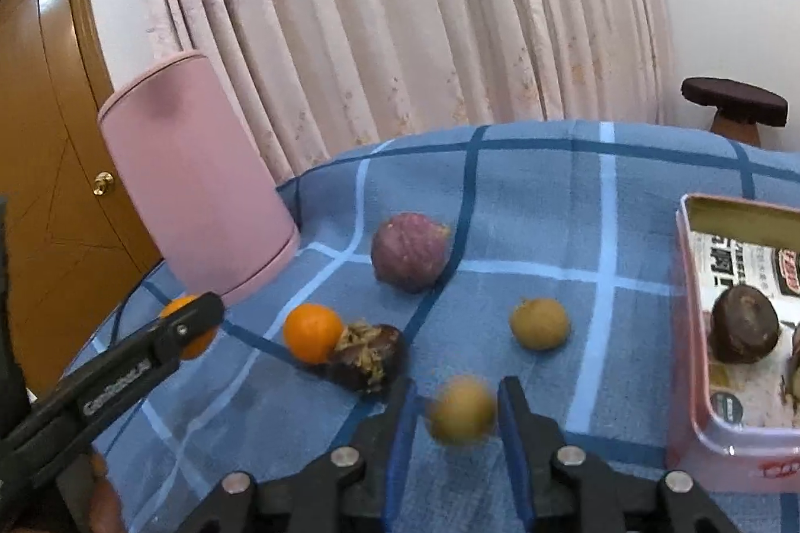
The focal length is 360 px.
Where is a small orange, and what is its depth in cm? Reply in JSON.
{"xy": [313, 328], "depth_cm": 19.2}
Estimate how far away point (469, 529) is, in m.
0.119
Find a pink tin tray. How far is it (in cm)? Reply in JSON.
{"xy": [715, 451], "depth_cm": 8.3}
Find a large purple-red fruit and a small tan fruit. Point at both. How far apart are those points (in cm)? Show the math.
Large purple-red fruit: at (408, 246), depth: about 21.2 cm
Small tan fruit: at (540, 326), depth: about 16.7 cm
Gap in the image plane: about 8.0 cm
Depth gap = 21.2 - 16.7 = 4.5 cm
Straight-line distance = sqrt(gap in the image plane^2 + depth gap^2) = sqrt(8.0^2 + 4.5^2) = 9.2 cm
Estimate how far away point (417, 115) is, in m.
1.040
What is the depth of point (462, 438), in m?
0.119
